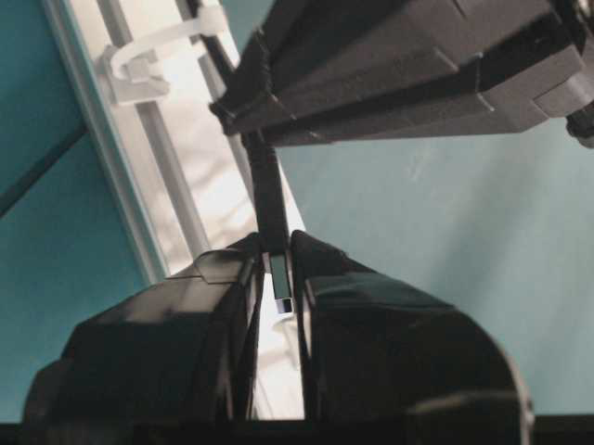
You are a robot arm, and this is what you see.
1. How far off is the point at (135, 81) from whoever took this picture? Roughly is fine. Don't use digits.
Two hundred four millimetres
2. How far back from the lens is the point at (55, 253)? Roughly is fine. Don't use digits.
Two hundred thirteen millimetres
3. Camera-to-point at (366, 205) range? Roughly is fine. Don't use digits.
Two hundred eighty-one millimetres
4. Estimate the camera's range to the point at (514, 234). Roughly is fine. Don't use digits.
Three hundred twenty-three millimetres
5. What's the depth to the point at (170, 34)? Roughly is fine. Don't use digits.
One hundred seventy millimetres
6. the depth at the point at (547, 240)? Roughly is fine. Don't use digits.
Three hundred thirty-three millimetres
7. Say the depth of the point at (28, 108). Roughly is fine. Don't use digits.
Two hundred twenty millimetres
